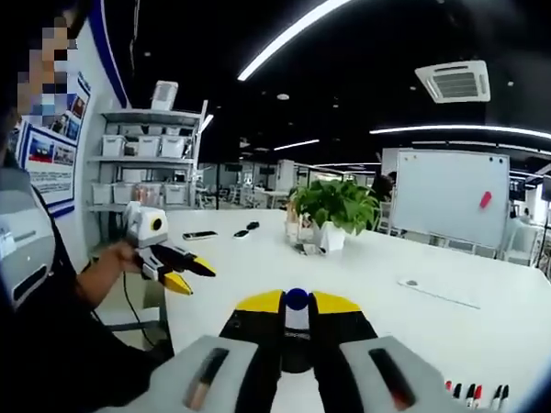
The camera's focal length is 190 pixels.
closest between the surface at (339, 188) and the whiteboard at (448, 193)	The surface at (339, 188)
z offset the surface at (403, 128) from the surface at (203, 236)	2.297 metres
the potted plant at (335, 210) depth from viewpoint	0.703 metres
